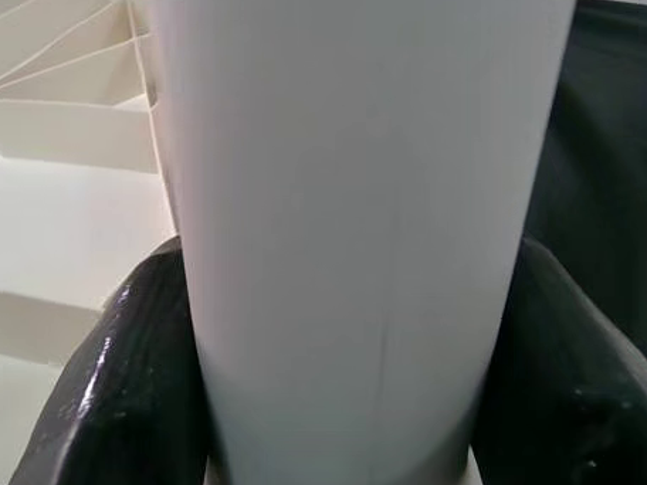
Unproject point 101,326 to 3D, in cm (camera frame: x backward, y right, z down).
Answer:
(-6.2, -2.5, 0.9)

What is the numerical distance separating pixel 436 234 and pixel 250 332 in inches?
0.84

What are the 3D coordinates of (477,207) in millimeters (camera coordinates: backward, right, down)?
(-56, 15, -3)

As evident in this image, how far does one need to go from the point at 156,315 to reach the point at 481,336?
35 mm

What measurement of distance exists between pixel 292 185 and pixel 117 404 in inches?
1.08

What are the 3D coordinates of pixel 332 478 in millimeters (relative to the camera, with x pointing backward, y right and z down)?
(-67, 1, 27)

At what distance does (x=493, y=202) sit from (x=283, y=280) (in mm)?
22

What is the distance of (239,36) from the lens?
0.051 metres

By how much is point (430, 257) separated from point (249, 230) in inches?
0.69

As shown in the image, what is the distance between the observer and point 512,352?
0.064 metres

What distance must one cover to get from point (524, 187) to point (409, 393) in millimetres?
24

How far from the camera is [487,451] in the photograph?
2.72 inches

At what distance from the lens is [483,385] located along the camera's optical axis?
69 mm

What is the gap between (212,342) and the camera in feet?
0.209

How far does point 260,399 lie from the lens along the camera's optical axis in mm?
64

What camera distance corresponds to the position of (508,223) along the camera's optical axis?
60mm

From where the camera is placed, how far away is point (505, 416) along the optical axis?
0.066 meters

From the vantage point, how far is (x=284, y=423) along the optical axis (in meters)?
0.064
